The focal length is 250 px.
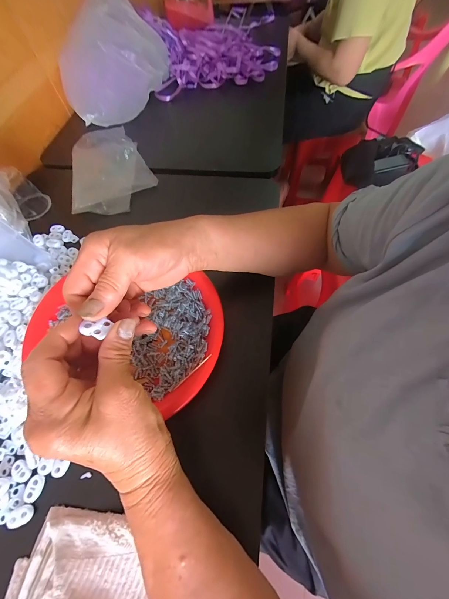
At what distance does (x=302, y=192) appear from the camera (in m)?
1.369

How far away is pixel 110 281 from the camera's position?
20.3 cm

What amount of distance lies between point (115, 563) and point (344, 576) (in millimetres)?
191

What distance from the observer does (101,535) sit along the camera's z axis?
21.9 cm

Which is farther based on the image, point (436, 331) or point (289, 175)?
point (289, 175)

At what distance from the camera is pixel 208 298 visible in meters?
0.318

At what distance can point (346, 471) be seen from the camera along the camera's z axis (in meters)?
0.205

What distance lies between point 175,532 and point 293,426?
188 mm

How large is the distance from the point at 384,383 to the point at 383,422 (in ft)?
0.098

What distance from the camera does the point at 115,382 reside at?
0.173 m

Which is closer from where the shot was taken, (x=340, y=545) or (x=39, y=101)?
(x=340, y=545)

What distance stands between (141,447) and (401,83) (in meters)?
2.085

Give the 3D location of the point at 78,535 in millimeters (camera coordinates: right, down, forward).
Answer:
(-130, 209, 222)

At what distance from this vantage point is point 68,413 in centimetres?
15.2

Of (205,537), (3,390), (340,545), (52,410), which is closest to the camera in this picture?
(52,410)

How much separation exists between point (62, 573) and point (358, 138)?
142.4 cm

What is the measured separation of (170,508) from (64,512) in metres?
0.141

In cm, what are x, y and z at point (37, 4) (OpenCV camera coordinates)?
(-34.2, -54.0, 45.0)

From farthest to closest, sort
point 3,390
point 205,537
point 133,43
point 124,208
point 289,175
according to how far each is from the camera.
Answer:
point 289,175 > point 133,43 > point 124,208 > point 3,390 > point 205,537

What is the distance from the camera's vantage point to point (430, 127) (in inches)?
39.20

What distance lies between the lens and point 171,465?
188 millimetres

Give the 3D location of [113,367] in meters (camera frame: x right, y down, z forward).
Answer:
(-0.081, 0.049, 0.181)

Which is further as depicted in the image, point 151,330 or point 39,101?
point 39,101
